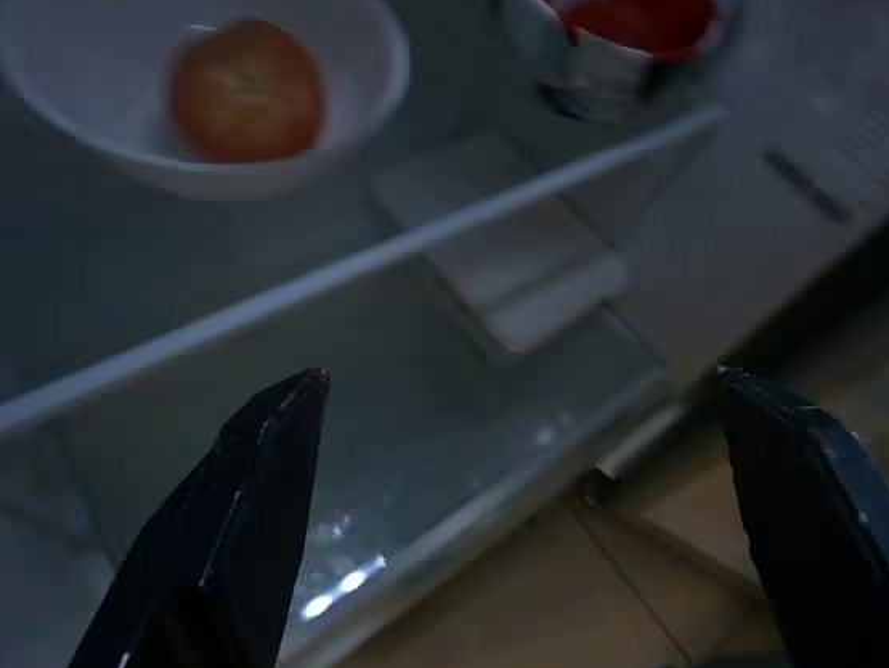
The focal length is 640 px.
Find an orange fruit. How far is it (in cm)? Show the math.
Position in the image: (246, 90)
Opposite edges: (170, 91), (323, 91)
Size in pixels = 323 - 170 = 153 px
Actual size ~ 6.4 cm
Distance = focal length * actual size / size in pixels = 640 * 6.4 / 153 = 26.8 cm
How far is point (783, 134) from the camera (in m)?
0.400
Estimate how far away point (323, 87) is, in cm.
29.0
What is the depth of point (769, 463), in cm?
8.9
